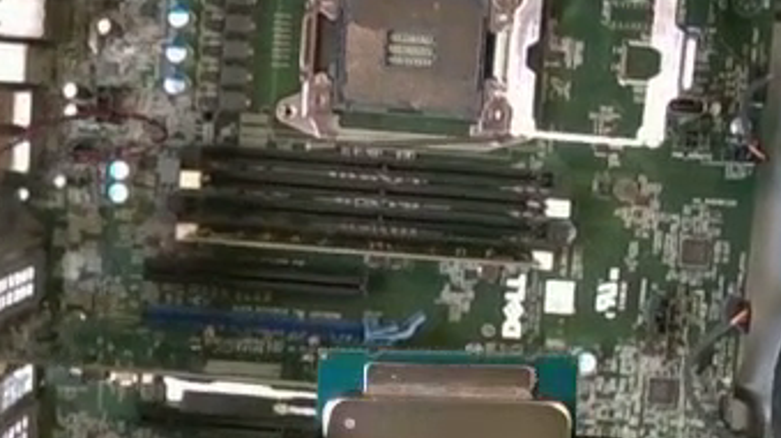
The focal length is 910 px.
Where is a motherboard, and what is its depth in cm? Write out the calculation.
Pixel: (402, 81)
Opposite edges: (39, 158), (751, 207)
Apparent size = √((751 - 39)² + (207 - 158)²) = 714 px
Real size ≈ 28.9 cm
Depth = focal length · real size / apparent size = 910 · 28.9 / 714 = 36.8 cm
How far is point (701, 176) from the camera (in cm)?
36.8
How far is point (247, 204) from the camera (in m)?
0.365
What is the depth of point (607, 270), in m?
0.372
